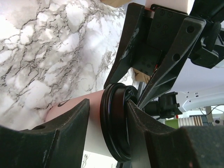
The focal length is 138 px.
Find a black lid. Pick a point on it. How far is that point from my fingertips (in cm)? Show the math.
Where the fingertips would meet: pixel (107, 103), depth ≈ 14.9 cm
Black lid: pixel (115, 121), depth ≈ 13.4 cm
Forward = object depth − fingertip depth = 13.4 − 14.9 = -1.5 cm
Right of the fingertips ≈ 0.9 cm
Down from the fingertips ≈ 1.6 cm
Distance = √(forward² + right² + down²) = √((-1.5)² + 0.9² + 1.6²) = 2.4 cm
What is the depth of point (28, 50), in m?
0.188
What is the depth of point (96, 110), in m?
0.142
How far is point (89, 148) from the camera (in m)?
0.151
